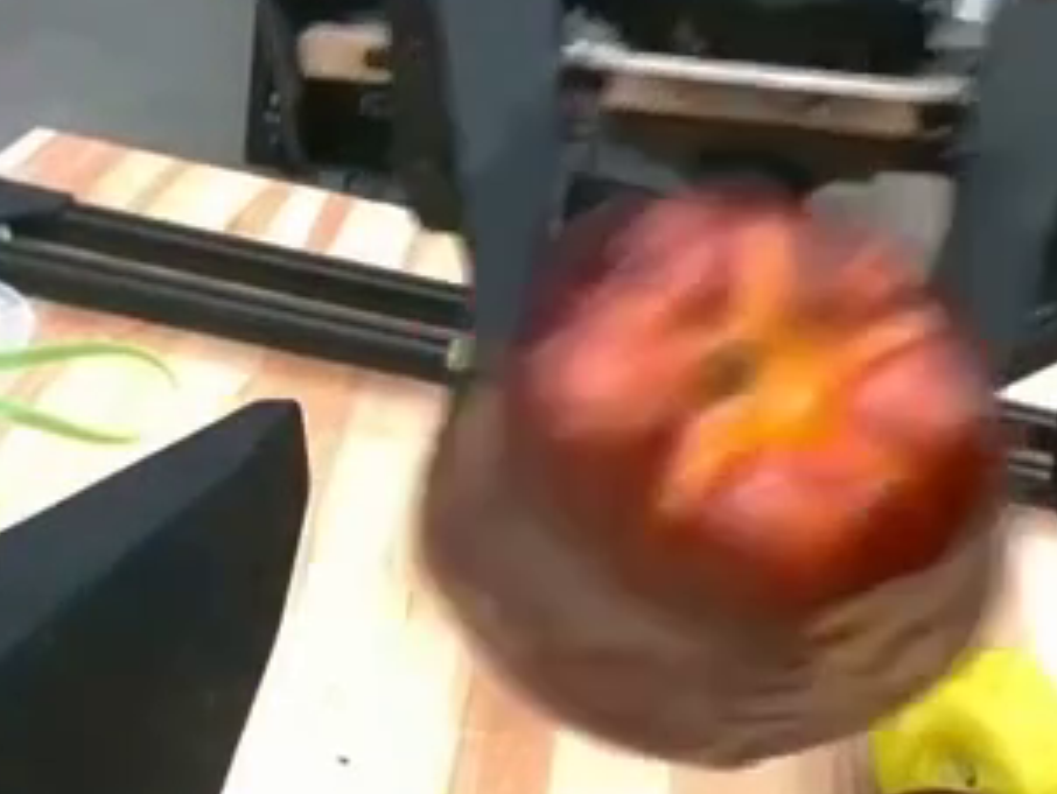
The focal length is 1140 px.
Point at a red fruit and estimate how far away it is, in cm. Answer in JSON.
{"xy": [715, 480], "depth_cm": 10.7}
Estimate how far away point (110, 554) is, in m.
0.072
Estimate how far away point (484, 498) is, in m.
0.120
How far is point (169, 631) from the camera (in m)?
0.078
